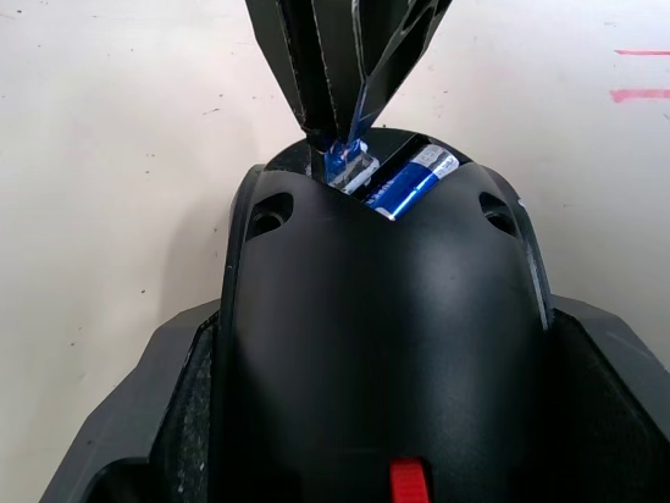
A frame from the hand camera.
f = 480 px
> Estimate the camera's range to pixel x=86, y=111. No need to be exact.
13 cm.
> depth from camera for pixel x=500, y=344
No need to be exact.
8 cm.
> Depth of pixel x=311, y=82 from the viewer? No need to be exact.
8 cm.
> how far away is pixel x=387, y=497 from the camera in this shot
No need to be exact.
7 cm.
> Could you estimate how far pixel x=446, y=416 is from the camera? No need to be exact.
7 cm.
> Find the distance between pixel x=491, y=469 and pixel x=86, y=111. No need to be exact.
13 cm.
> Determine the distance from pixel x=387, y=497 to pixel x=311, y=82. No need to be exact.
7 cm.
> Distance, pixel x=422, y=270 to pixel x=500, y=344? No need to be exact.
2 cm.
